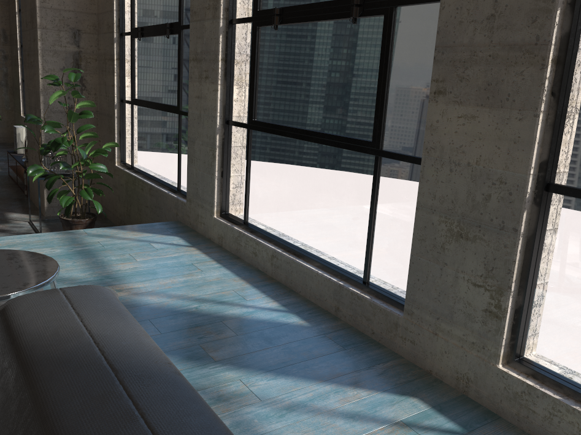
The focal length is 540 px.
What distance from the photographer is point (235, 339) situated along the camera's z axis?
92.0 inches

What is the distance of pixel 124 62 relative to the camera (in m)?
5.21

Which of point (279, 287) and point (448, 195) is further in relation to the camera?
point (279, 287)

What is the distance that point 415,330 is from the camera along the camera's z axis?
2204 millimetres

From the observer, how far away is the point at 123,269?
3.08 m

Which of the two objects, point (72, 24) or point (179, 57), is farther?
point (72, 24)

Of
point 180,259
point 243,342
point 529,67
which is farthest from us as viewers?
point 180,259

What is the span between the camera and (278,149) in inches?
121

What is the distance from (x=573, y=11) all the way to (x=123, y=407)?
1.65m

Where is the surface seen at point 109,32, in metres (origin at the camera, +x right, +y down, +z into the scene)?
(-1.76, -1.80, 5.29)

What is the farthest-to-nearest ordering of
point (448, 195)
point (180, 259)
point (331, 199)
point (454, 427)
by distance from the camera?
point (180, 259)
point (331, 199)
point (448, 195)
point (454, 427)

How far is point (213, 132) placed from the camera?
11.8 feet

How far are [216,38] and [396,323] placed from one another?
2159 mm

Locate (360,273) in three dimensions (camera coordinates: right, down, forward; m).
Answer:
(0.33, 0.27, 2.57)

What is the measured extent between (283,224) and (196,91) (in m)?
1.28

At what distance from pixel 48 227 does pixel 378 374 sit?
169 inches

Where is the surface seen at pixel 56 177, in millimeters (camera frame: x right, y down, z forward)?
(-1989, -341, 4639)

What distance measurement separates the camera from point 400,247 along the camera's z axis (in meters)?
2.33

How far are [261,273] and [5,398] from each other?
94.6 inches

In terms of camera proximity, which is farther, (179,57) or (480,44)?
(179,57)

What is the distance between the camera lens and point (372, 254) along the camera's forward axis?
2489mm

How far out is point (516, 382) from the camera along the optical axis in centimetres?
183

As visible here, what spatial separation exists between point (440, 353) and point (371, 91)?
3.76 feet
